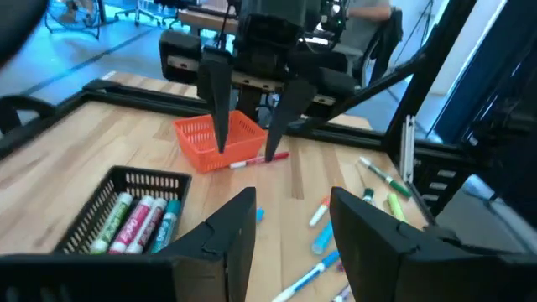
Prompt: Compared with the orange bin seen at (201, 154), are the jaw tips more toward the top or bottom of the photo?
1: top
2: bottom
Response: 2

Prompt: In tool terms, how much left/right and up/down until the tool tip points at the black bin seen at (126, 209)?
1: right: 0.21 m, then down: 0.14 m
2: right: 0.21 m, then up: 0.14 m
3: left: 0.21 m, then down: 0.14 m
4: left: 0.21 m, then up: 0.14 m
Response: 3

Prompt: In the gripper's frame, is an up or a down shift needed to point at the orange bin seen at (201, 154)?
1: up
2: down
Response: 2

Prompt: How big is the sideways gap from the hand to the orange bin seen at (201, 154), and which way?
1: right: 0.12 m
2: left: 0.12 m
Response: 2

